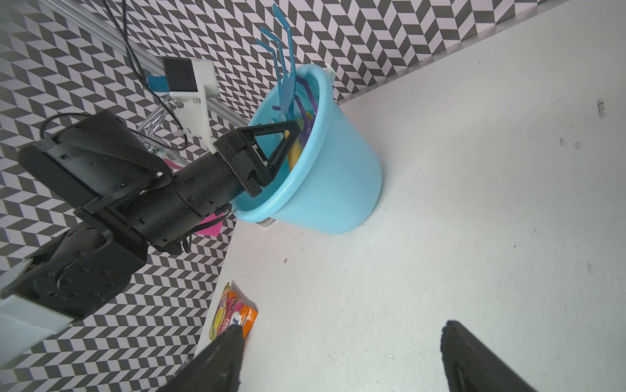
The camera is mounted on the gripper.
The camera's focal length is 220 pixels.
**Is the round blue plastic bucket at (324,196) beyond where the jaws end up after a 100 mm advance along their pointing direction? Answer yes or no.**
Yes.

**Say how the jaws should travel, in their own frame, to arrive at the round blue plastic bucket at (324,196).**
Left 9 mm, down 31 mm, forward 197 mm.

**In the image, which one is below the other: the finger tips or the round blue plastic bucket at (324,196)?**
The finger tips.

